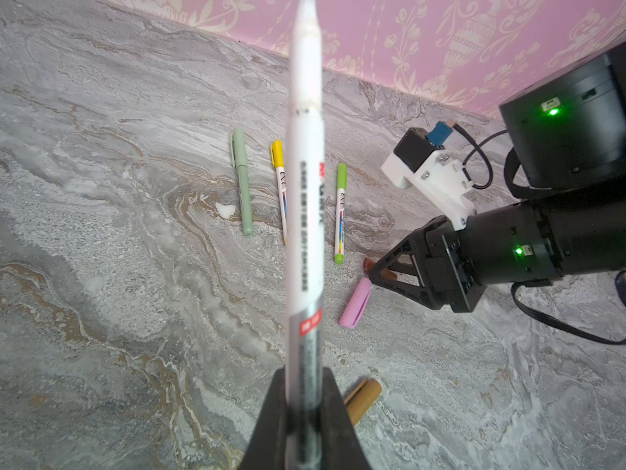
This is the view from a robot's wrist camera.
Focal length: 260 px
(1) what depth is the surface at (574, 287) at
A) 92 cm
B) 45 cm
Solution: B
(2) distance camera the white pen at (304, 183)
Report lengths in cm. No need to be exact.
Solution: 7 cm.
(3) How far back from the lens is the surface at (421, 117)?
A) 410 cm
B) 54 cm
C) 208 cm
D) 106 cm
Solution: B
(4) Is the surface at (187, 18) nearer than 30 cm to the camera or not?
A) Yes
B) No
Solution: B
